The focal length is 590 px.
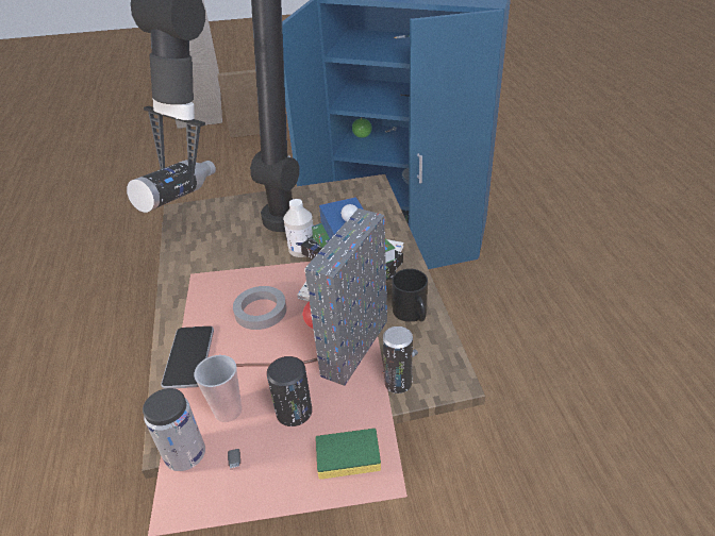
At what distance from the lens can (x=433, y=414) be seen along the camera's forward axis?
1.10m

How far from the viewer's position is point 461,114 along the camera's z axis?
2.03 m

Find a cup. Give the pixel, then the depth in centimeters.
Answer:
(222, 394), 103.0 centimeters

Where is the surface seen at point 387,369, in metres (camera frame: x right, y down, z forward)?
(0.055, 0.185, 1.079)

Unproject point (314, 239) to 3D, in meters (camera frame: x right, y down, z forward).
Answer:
(-0.099, -0.065, 1.383)

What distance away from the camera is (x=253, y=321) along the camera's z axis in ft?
4.10

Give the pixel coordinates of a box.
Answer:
(348, 295)

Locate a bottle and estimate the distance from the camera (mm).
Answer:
(166, 185), 1125 mm

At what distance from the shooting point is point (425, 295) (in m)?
1.23

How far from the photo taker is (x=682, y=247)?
247.9cm

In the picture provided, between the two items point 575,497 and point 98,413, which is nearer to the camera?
point 575,497

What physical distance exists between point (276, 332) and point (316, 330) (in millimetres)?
213

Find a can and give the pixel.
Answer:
(398,358)

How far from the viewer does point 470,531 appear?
1.61m

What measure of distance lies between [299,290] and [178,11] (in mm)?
614

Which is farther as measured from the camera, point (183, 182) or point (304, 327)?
point (304, 327)

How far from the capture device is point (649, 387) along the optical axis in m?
1.93

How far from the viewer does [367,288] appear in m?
1.11

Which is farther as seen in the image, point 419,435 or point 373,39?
point 373,39

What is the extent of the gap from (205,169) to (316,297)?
40.8 centimetres

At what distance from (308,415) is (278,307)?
284 millimetres
